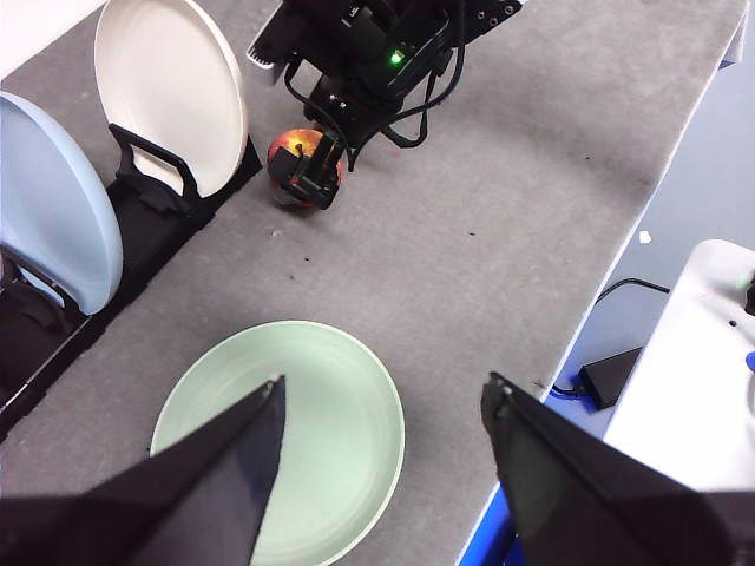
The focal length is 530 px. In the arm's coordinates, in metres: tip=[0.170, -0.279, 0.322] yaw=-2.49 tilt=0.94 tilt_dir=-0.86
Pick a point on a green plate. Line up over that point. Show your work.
Green plate: at (336, 442)
Where the gripper would land: (428, 553)
Offset right in the picture ~ -0.070 m
Offset up in the picture ~ 0.080 m
Picture right, in the arm's axes = (cos(yaw), sin(yaw)) = (cos(-2.49), sin(-2.49)) = (-0.795, -0.606)
Picture up, in the arm's axes = (-sin(yaw), cos(yaw)) = (0.606, -0.795)
Move = offset right * picture right + offset up * picture up = -0.070 * (-0.795, -0.606) + 0.080 * (0.606, -0.795) = (0.104, -0.021) m
Target = tip + move = (0.170, -0.279) + (0.104, -0.021) = (0.274, -0.300) m
Distance to move = sqrt(0.104**2 + (-0.021)**2) = 0.106 m
Already lined up (within 0.02 m)? 0.106 >= 0.02, so no
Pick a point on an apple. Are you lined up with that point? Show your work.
Apple: at (289, 142)
Where the gripper would land: (428, 553)
Offset right in the picture ~ -0.116 m
Offset up in the picture ~ 0.359 m
Picture right, in the arm's axes = (cos(yaw), sin(yaw)) = (cos(-2.49), sin(-2.49)) = (-0.795, -0.606)
Picture up, in the arm's axes = (-sin(yaw), cos(yaw)) = (0.606, -0.795)
Move = offset right * picture right + offset up * picture up = -0.116 * (-0.795, -0.606) + 0.359 * (0.606, -0.795) = (0.310, -0.215) m
Target = tip + move = (0.170, -0.279) + (0.310, -0.215) = (0.480, -0.494) m
Distance to move = sqrt(0.310**2 + (-0.215)**2) = 0.377 m
Lined up (within 0.02 m)? 0.377 >= 0.02, so no
